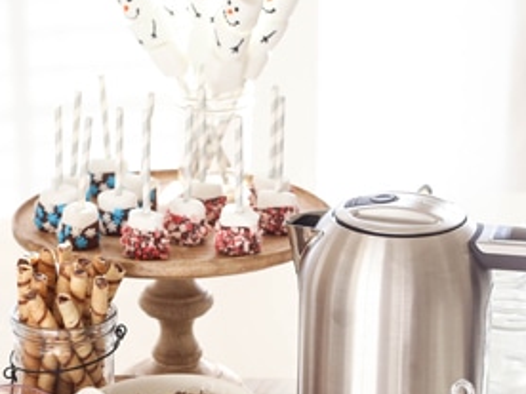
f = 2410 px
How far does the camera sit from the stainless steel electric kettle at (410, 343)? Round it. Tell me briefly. The stainless steel electric kettle at (410, 343) is at a depth of 70 in.
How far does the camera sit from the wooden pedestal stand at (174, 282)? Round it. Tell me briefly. The wooden pedestal stand at (174, 282) is at a depth of 85 in.
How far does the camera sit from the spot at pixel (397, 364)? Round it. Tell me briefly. The spot at pixel (397, 364) is at a depth of 70 in.
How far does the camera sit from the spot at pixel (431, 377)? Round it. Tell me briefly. The spot at pixel (431, 377) is at a depth of 70 in.
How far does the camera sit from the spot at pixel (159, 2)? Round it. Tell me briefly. The spot at pixel (159, 2) is at a depth of 89 in.
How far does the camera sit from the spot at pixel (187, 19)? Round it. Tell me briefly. The spot at pixel (187, 19) is at a depth of 89 in.
